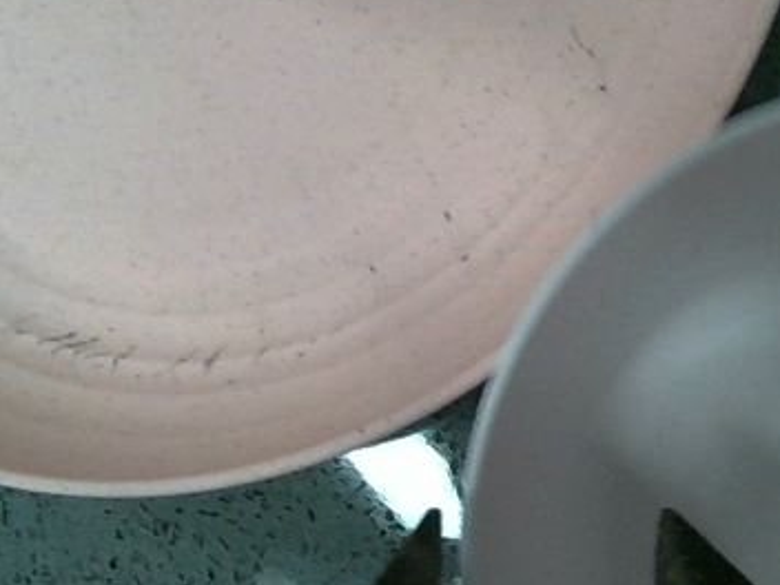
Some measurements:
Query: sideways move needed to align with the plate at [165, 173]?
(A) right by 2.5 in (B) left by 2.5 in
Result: B
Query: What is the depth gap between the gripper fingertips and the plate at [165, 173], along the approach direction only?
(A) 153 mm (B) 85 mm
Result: B
